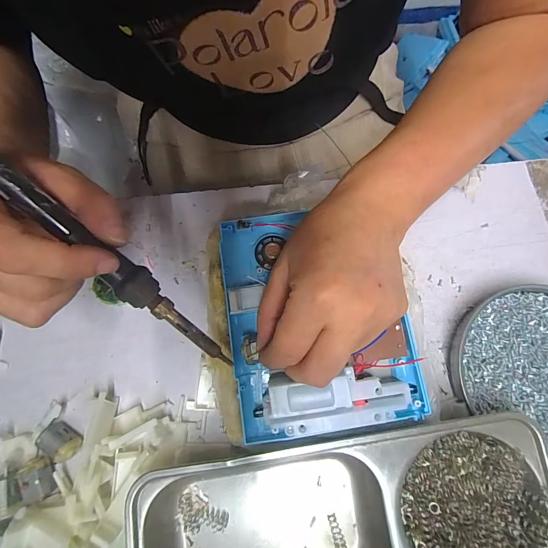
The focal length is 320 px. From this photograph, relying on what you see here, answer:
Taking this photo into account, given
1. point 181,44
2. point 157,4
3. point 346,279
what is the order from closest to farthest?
point 346,279 < point 181,44 < point 157,4

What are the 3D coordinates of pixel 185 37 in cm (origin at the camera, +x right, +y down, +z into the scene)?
(-5.2, -14.2, 19.0)

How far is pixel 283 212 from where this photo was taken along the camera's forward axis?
261 mm

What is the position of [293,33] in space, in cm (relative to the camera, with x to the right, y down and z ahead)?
(1.3, -15.6, 20.3)

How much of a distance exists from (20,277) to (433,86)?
11.51 inches

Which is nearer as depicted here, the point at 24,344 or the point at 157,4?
the point at 24,344

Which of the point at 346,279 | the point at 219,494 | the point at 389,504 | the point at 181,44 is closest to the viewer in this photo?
the point at 346,279

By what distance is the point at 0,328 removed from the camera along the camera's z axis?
0.925 ft

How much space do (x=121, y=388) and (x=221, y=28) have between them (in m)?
0.272

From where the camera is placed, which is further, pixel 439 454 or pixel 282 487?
pixel 282 487

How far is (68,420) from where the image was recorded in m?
0.265

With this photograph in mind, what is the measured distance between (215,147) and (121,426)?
0.295 meters

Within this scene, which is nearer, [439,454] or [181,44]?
[181,44]

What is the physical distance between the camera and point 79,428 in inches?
10.41

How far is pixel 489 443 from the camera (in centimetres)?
22.1

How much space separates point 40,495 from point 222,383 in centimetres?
15.5

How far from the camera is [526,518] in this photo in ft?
0.695

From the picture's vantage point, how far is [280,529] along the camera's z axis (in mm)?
246

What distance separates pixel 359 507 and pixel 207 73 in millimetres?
332

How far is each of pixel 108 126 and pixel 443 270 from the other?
65.2cm

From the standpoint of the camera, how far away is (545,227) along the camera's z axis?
296 millimetres

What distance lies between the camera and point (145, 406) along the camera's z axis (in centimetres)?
26.8

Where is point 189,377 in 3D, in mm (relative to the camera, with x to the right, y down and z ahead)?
(-71, 86, 274)
